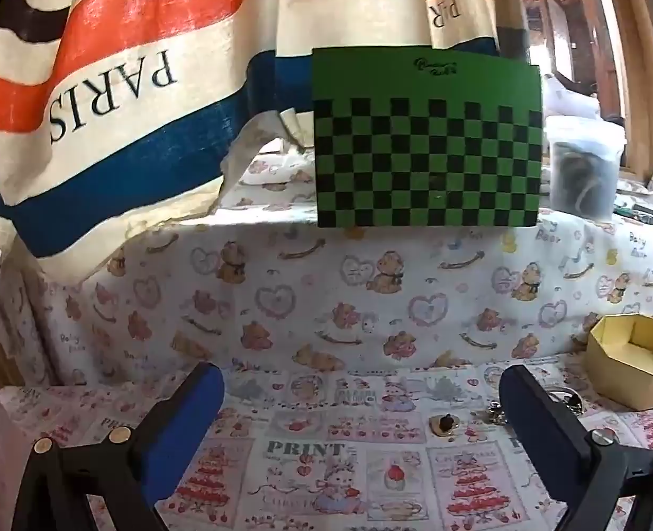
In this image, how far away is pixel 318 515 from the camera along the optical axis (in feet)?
0.482

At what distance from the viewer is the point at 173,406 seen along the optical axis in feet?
0.250

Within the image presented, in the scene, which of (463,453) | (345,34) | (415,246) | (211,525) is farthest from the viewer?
(345,34)

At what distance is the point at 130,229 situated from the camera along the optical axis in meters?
0.265

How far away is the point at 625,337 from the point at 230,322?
433 millimetres

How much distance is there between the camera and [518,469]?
157mm

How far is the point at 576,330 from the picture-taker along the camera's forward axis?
264mm

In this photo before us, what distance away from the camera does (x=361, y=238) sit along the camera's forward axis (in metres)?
0.254

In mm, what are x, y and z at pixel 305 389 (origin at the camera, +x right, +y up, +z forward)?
(-20, -107, 269)

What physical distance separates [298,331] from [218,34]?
0.281m

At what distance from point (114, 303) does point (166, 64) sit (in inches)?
9.35

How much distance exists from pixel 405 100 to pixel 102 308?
35.4 centimetres

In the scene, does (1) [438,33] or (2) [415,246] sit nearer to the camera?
(2) [415,246]

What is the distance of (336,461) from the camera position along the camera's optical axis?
7.33 inches

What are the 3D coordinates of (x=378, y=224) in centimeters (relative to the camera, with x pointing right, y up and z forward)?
(3.7, 2.9, 23.0)

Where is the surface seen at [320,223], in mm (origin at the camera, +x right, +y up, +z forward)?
(-5, 30, 234)

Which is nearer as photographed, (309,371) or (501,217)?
(501,217)

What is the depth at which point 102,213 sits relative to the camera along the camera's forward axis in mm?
233

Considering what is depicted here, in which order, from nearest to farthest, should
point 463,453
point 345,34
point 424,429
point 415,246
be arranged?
point 463,453 → point 424,429 → point 415,246 → point 345,34

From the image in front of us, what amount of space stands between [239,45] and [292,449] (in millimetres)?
319

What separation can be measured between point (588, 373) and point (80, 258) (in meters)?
0.503

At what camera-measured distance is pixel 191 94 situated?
0.770 feet

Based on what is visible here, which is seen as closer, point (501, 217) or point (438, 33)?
point (501, 217)
